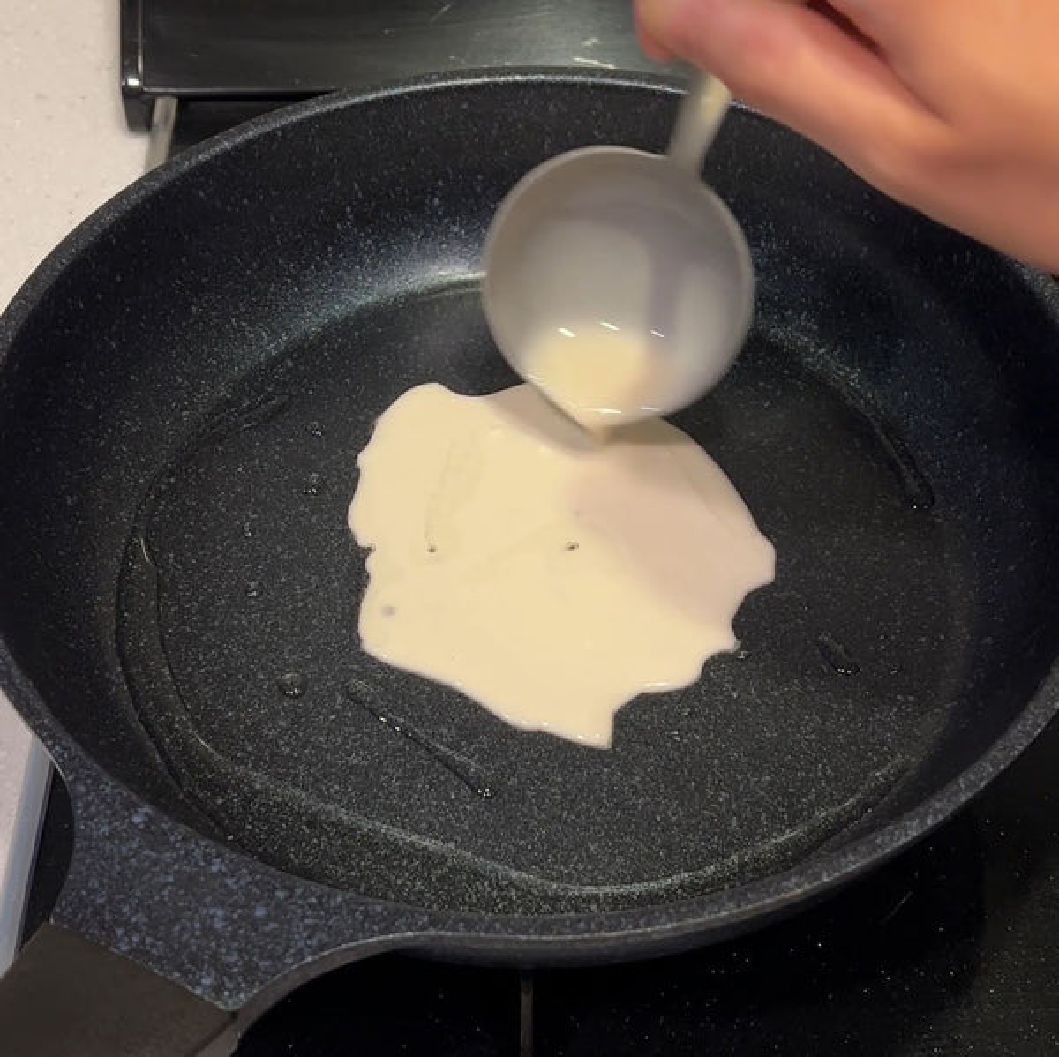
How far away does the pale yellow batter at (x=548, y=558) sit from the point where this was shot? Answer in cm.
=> 53.4 cm
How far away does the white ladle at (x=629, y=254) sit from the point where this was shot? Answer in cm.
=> 55.9 cm
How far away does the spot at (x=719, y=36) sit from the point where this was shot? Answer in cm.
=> 43.5 cm
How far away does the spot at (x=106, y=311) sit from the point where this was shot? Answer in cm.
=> 55.6 cm
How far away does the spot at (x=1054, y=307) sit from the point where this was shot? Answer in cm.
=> 53.4 cm
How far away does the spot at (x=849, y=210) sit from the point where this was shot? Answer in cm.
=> 58.2 cm
